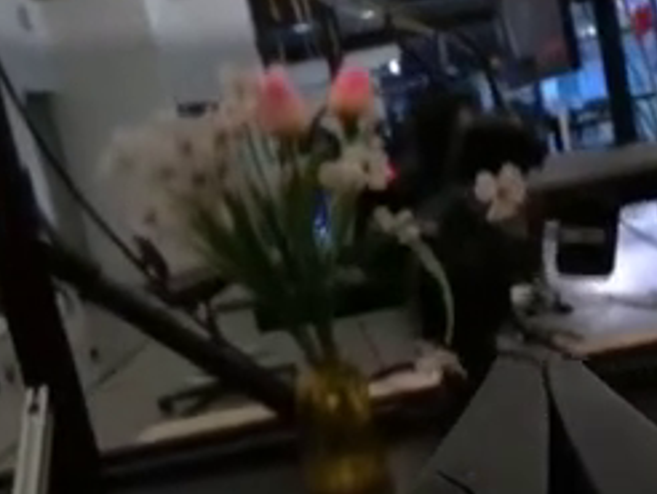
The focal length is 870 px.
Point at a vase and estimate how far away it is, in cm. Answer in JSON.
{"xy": [343, 457], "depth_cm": 66.9}
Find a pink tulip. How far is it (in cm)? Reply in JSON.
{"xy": [284, 118], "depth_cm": 54.9}
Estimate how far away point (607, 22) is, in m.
1.59
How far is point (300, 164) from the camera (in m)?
0.57
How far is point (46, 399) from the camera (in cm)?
73.8
